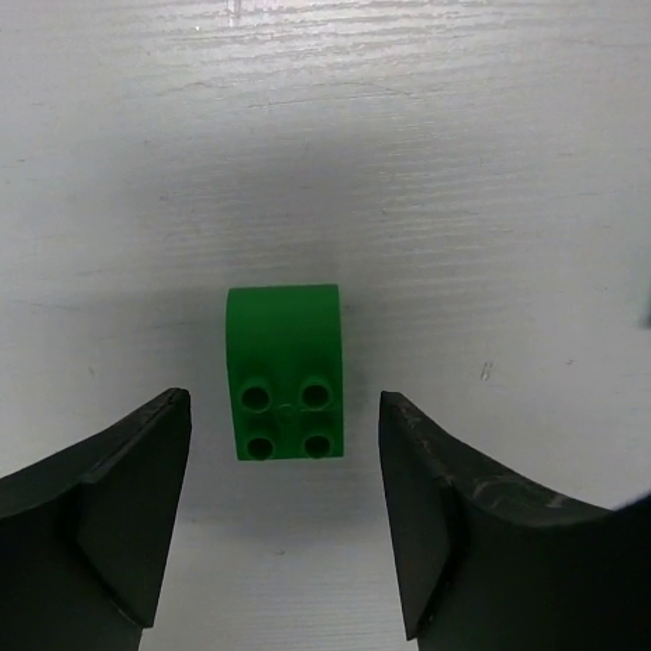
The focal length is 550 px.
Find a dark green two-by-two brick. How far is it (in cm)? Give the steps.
Position in the image: (282, 329)
Edges: (281, 288), (288, 457)
Span in the image = √((288 − 281)² + (457 − 288)²) = 169 px
Physical span ≈ 4.9 cm
Distance = focal length × physical span ÷ span in the image = 550 × 4.9 ÷ 169 = 15.9 cm
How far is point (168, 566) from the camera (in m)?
0.203
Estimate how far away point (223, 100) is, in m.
0.140
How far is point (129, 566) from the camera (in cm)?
10.1
